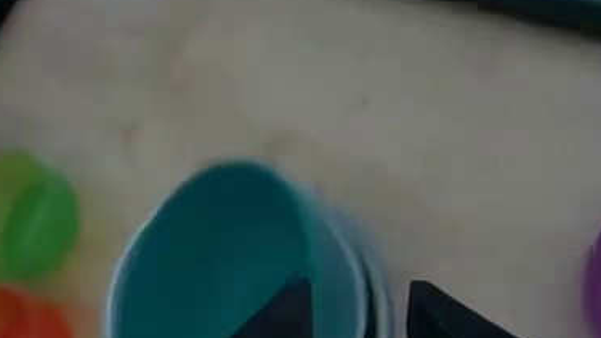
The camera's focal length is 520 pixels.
- depth at the point at [88, 8]: 0.536 meters
- d(the point at [153, 32], the point at [579, 162]): 0.375 meters
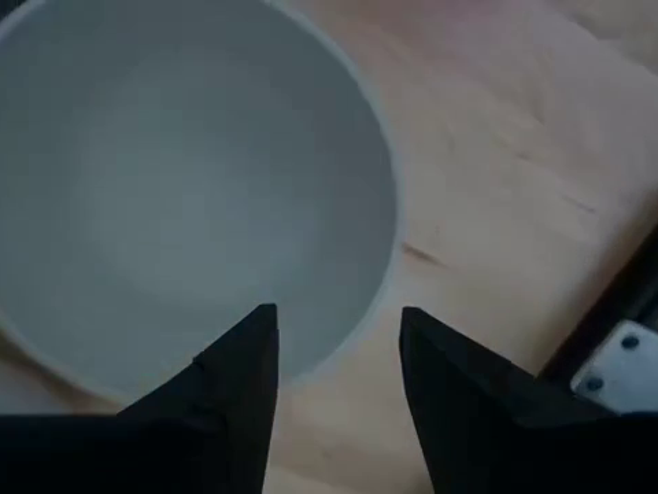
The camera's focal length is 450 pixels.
- depth at the point at [366, 457]: 0.303 meters
- d(the point at [102, 247], the point at [59, 184]): 0.039 meters
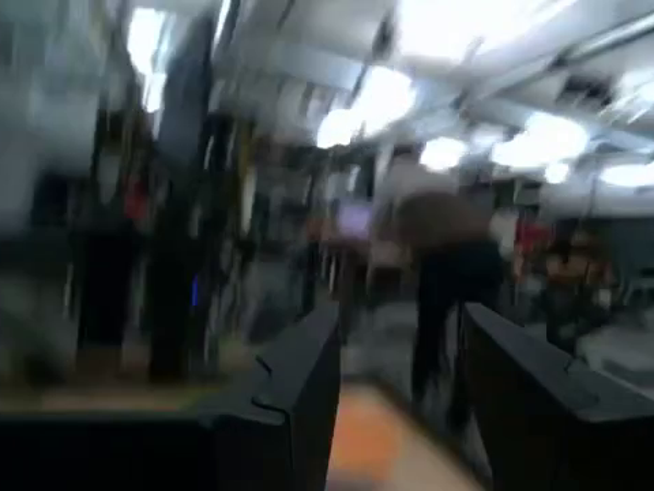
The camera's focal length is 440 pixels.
- depth at the point at [578, 107]: 3.811 meters
- d(the point at [375, 345], the point at [239, 49]): 3.005 meters
